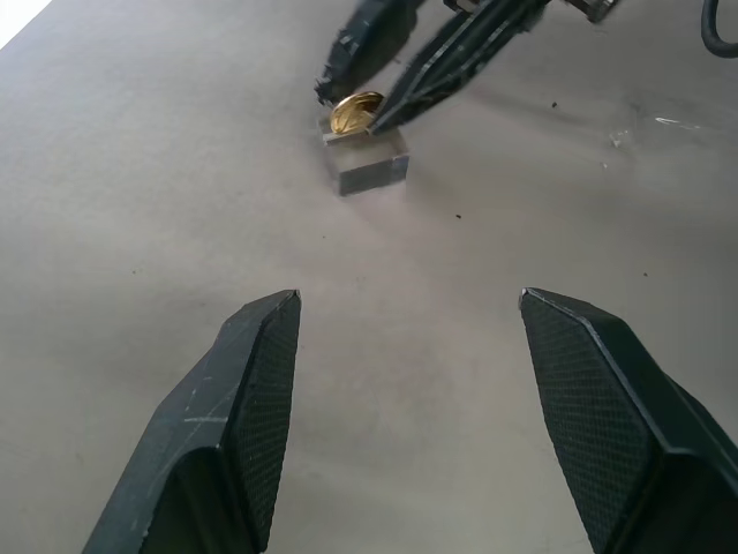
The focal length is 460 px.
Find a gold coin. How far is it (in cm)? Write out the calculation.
Location: (352, 115)
Edges: (330, 118), (377, 107)
Apparent size = √((377 - 330)² + (118 - 107)²) = 48 px
True size ≈ 1.9 cm
Distance from the camera = focal length · true size / apparent size = 460 · 1.9 / 48 = 18.2 cm
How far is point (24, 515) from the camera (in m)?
0.12
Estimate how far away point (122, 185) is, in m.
0.16
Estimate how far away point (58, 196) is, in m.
0.16
